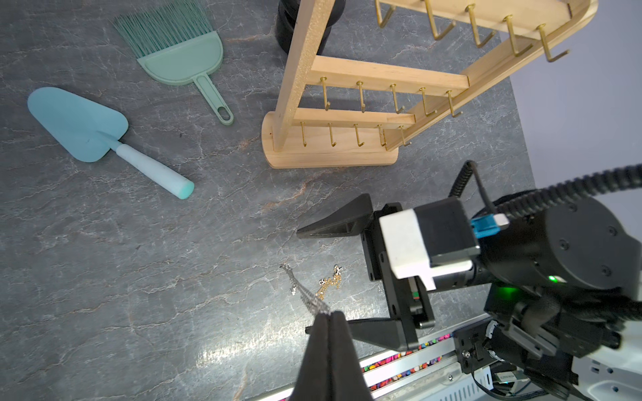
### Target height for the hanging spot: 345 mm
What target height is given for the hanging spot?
The target height given is 345 mm.

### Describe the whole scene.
A grey, marble-patterned surface holds a wooden rack with rows of gold hooks, a green brush and a light blue trowel-shaped tool. Small silver and gold pieces of jewelry lie near the middle. Black robotic gripper parts reach in from the right and from the bottom edge.

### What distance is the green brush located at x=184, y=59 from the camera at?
34.1 centimetres

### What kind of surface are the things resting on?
A dark grey, marble-patterned surface

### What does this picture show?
It shows robotic grippers near some small jewelry on a grey surface, with a wooden hook rack, a brush and a trowel-shaped tool nearby.

